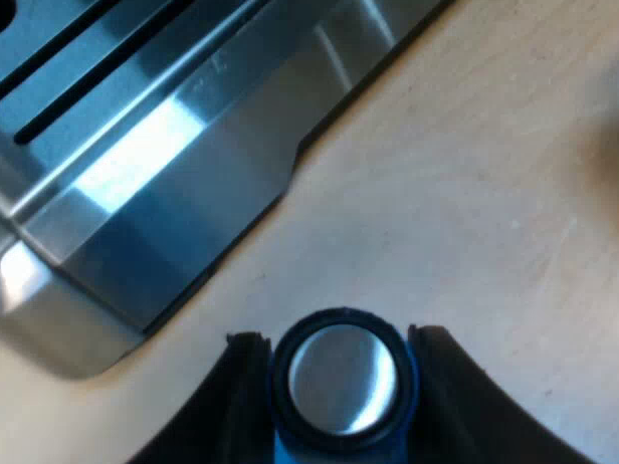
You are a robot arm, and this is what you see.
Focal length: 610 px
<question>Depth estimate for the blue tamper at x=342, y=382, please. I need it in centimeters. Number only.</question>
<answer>9.9</answer>
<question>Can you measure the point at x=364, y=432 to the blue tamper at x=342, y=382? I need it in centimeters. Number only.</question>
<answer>0.9</answer>
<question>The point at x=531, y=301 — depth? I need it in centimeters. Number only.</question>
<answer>17.1</answer>
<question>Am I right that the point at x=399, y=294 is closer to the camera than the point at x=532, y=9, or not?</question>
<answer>yep</answer>
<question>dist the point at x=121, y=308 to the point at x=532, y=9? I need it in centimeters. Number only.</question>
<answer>16.7</answer>
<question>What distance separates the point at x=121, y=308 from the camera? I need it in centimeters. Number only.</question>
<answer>15.2</answer>
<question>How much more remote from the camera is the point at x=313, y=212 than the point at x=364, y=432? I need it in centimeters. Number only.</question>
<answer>9.6</answer>
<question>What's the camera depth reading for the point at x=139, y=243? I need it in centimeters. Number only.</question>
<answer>14.7</answer>
